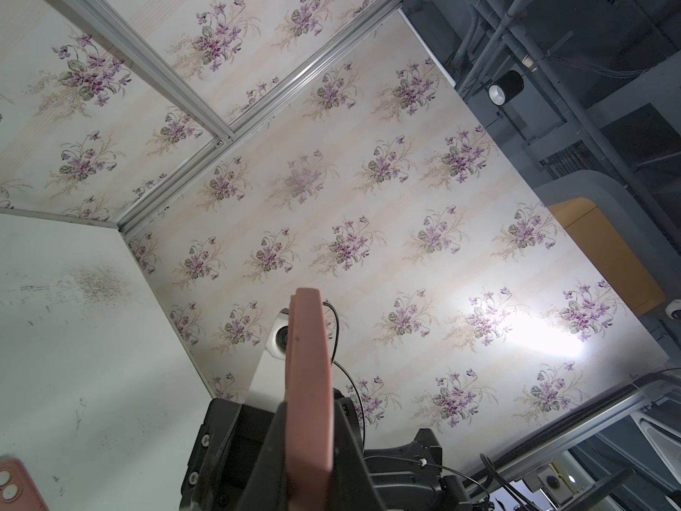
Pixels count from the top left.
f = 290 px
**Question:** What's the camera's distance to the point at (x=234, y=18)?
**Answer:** 0.542 m

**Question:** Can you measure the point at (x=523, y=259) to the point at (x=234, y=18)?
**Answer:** 0.830 m

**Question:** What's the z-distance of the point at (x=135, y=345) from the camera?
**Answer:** 0.572 m

